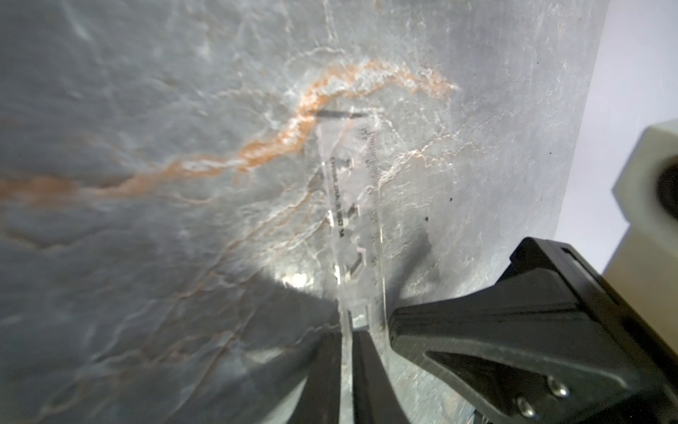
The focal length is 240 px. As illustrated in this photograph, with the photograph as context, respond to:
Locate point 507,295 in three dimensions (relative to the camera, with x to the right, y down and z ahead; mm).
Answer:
(71, 34, 100)

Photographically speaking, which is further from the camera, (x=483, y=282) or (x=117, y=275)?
(x=483, y=282)

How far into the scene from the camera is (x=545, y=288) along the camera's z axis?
0.101 meters

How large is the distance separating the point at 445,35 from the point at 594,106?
537 millimetres

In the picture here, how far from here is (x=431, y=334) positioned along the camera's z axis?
95mm

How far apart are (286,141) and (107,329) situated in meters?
0.058

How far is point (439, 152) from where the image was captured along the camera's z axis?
0.415 ft

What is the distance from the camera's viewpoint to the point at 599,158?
0.438 metres

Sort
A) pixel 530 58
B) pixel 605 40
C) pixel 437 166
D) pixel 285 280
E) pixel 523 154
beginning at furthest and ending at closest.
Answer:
pixel 605 40, pixel 523 154, pixel 530 58, pixel 437 166, pixel 285 280

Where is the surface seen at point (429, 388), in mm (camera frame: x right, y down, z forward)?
(66, 124, 176)

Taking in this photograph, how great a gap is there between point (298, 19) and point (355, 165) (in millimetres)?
45

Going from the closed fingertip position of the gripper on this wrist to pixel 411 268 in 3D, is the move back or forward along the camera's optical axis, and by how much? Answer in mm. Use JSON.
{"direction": "forward", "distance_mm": 33}

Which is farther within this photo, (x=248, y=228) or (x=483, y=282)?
(x=483, y=282)

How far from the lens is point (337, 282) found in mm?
93

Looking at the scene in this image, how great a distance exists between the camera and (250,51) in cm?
6.0

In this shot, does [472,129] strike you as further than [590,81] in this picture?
No

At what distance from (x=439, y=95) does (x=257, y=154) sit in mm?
96

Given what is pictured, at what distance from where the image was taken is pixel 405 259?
0.403ft

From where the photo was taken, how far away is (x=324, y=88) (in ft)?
0.246

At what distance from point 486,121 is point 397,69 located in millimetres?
98

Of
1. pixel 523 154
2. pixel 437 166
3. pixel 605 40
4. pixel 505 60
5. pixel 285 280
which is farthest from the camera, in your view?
pixel 605 40

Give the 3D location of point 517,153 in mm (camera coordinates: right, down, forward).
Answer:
(160, -47, 215)

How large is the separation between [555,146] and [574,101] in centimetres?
9.8

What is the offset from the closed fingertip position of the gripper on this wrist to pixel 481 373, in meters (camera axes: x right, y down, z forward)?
(0.064, 0.019, 0.012)

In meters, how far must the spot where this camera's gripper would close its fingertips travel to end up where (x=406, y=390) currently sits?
0.090

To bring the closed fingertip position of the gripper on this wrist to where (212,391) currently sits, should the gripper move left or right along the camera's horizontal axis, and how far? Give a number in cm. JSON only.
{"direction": "left", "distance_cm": 3.7}

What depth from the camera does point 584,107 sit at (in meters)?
0.423
